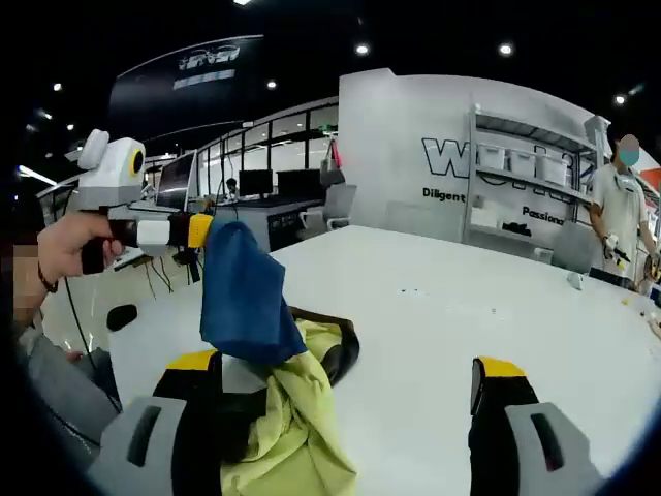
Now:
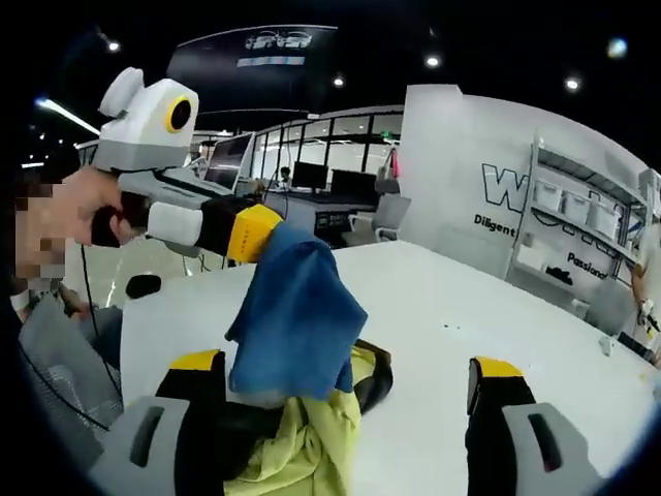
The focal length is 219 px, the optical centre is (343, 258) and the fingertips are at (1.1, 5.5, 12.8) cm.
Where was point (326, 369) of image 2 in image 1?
[269, 329]
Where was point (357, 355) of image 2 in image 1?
[325, 330]
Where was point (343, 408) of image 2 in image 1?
[308, 371]
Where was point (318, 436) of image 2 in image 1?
[296, 403]
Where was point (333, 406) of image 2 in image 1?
[300, 374]
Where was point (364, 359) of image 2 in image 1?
[331, 332]
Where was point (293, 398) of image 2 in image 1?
[270, 377]
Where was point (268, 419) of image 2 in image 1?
[256, 399]
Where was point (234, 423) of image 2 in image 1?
[229, 407]
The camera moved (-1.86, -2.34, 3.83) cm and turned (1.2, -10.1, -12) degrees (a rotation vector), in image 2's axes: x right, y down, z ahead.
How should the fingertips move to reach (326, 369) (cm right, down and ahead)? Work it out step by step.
Same point in image 1: (269, 329)
Lens distortion: too large to triangulate
Depth ~ 13.4 cm
Right of the camera ~ -1.1 cm
Down from the camera ~ 7.5 cm
Offset = (right, down, depth) - fingertips = (-1.1, 7.5, 13.4) - (1.1, 5.5, 12.8) = (-2.2, 2.0, 0.6) cm
Between the fingers? no
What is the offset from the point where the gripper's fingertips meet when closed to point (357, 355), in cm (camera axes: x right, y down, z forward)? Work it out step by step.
Same point in image 1: (325, 330)
Lens distortion: too large to triangulate
Depth ~ 31.8 cm
Right of the camera ~ 2.3 cm
Down from the camera ~ 15.2 cm
Offset = (right, down, depth) - fingertips = (2.3, 15.2, 31.8) - (1.1, 5.5, 12.8) = (1.2, 9.7, 19.0) cm
Between the fingers? no
